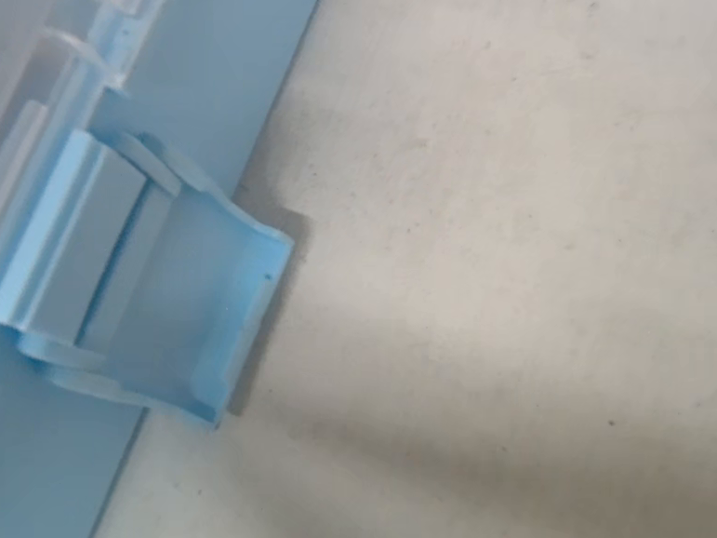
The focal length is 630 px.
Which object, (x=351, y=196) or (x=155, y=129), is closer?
(x=155, y=129)

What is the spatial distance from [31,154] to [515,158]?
0.113 meters

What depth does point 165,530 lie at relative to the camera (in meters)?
0.150

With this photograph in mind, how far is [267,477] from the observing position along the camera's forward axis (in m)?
0.150

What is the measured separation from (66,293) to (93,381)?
0.021 m

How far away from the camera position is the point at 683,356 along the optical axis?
0.146 m

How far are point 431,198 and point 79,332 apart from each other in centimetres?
9.2

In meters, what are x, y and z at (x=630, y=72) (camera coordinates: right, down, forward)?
(0.062, -0.044, 0.165)

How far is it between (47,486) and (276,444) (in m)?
0.054

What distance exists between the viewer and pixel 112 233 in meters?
0.110

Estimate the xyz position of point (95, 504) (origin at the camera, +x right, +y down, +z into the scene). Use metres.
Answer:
(-0.068, 0.056, 0.150)

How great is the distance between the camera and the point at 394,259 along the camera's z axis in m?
0.161

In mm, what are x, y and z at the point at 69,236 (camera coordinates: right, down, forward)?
(-50, -5, 100)

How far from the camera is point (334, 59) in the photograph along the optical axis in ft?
0.586

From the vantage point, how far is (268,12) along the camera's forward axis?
165 millimetres

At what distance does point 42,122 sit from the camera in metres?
0.100

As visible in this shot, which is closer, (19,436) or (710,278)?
(19,436)

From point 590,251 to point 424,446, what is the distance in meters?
0.056

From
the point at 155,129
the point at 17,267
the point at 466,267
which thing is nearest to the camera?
the point at 17,267

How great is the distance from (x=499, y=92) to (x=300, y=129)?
5.2cm

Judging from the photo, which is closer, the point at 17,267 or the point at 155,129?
the point at 17,267

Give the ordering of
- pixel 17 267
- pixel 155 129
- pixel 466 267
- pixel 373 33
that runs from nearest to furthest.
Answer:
pixel 17 267 → pixel 155 129 → pixel 466 267 → pixel 373 33

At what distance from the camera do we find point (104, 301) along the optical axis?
0.112 m
